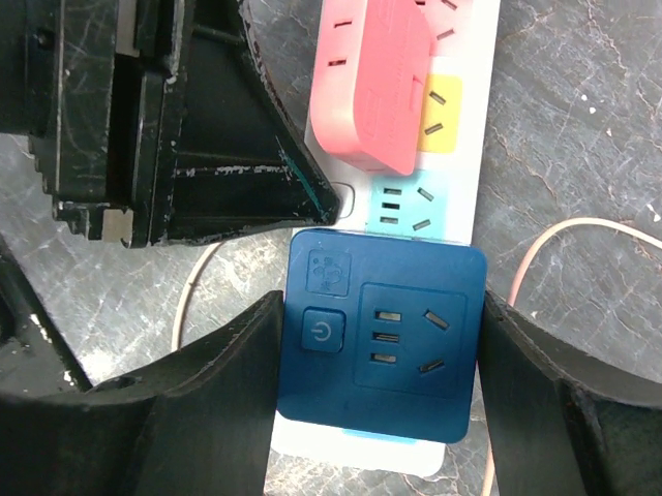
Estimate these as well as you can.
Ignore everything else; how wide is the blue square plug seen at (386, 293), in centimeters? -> ~6 cm.
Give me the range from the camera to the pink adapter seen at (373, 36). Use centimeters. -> ~14 cm.
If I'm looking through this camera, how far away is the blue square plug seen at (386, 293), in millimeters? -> ~130 mm.
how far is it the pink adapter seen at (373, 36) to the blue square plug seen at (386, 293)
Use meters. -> ~0.08 m.
